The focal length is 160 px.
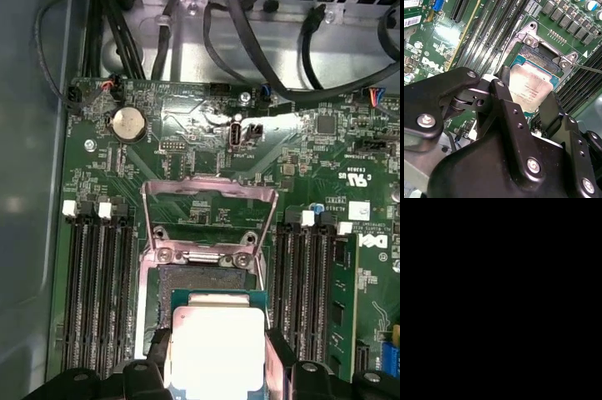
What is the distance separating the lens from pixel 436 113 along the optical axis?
7.2cm

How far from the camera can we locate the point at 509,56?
18.1 centimetres

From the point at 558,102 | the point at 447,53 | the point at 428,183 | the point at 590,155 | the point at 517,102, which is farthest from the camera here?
the point at 447,53

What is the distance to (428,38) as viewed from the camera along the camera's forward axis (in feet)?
0.589

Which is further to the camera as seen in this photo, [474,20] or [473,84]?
[474,20]

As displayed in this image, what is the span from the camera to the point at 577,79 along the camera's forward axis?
18.6 cm

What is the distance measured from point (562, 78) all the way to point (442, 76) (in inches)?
5.53

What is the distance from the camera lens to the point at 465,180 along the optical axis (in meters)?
0.055

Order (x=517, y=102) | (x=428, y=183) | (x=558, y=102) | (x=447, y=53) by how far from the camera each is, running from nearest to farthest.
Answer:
1. (x=428, y=183)
2. (x=558, y=102)
3. (x=517, y=102)
4. (x=447, y=53)

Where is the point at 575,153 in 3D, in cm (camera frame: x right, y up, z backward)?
(3.7, -2.8, -8.2)

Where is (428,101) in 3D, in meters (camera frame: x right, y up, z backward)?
(-0.033, -0.001, -0.075)

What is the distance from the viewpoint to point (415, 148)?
0.064 metres

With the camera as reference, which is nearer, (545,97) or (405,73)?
(545,97)

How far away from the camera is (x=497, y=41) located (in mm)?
172

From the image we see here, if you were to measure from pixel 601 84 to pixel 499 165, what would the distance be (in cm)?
17.4

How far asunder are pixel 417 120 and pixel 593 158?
10.4cm

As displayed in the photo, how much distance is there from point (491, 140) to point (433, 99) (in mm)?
33

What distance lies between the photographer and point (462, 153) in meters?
0.064

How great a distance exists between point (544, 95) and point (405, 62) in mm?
163

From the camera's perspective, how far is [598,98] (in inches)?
7.83

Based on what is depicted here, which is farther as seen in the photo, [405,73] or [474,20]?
[405,73]

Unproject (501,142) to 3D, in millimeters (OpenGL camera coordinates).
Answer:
(0, -20, -77)
